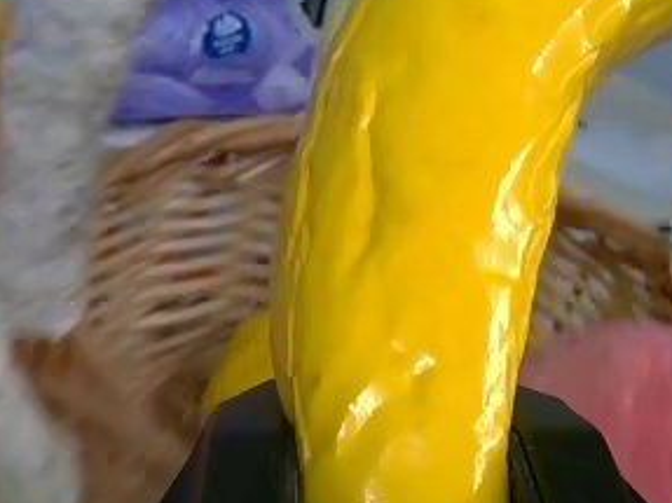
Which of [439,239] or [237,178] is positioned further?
[237,178]

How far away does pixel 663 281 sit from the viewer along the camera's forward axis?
270 mm

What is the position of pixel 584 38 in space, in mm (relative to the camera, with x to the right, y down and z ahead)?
(23, -20, 90)

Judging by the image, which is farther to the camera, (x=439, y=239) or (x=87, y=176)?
(x=87, y=176)

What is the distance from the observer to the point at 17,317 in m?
0.151

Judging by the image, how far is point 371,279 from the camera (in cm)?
7.8

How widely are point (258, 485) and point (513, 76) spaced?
0.044 metres

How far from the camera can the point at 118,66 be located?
14.1cm

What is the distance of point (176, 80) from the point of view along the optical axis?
45.2 cm

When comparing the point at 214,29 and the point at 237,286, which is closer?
the point at 237,286

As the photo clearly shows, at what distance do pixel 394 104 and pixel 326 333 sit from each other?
0.023 metres

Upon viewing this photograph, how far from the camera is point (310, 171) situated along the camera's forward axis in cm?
8.8

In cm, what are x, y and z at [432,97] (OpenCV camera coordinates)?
(0.9, -1.4, 8.6)

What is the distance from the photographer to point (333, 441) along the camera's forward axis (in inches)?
2.83

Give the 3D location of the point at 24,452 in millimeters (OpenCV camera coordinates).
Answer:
(-50, 32, 146)

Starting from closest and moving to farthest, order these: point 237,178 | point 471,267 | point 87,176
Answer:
point 471,267
point 87,176
point 237,178

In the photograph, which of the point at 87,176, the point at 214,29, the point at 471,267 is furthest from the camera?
the point at 214,29

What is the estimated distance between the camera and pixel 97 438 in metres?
0.147

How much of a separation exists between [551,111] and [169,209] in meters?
0.211

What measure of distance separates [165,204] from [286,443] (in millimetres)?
217

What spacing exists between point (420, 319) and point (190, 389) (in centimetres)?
20.9

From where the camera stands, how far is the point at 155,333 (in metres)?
0.292
